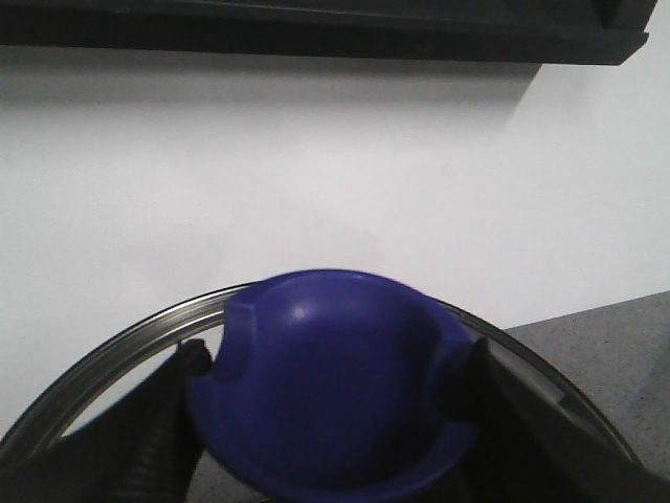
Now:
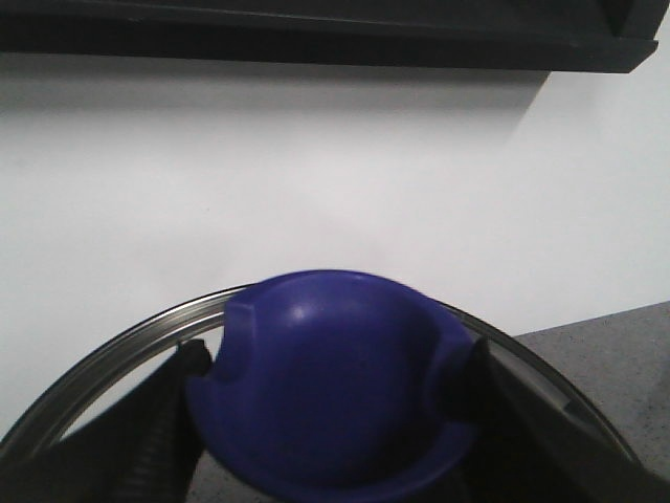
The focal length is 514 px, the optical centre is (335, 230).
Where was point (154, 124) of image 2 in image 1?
[143, 118]
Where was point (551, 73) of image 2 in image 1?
[542, 65]
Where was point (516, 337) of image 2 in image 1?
[509, 331]
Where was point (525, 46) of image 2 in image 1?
[515, 38]
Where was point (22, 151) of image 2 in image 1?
[9, 146]
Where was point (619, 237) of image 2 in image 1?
[610, 229]
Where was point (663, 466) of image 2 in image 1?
[654, 457]
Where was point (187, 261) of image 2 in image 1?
[179, 256]
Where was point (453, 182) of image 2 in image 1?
[445, 176]
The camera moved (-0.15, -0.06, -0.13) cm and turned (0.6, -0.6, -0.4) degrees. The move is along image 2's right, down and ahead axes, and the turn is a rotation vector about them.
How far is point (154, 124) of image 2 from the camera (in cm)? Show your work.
In image 1: (143, 118)
Lens distortion: small
With the camera's turn undone = (143, 118) rotated by (-0.6, 0.6, 0.4) degrees = (150, 123)
Parallax in x = 150 - 154 = -4 px, too small to triangulate
Depth ≈ 30.5 cm
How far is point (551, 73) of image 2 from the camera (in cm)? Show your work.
In image 1: (542, 65)
Lens distortion: small
With the camera's turn undone = (542, 65) rotated by (-0.6, 0.6, 0.4) degrees = (549, 72)
Parallax in x = 549 - 551 = -2 px, too small to triangulate
Depth ≈ 41.1 cm
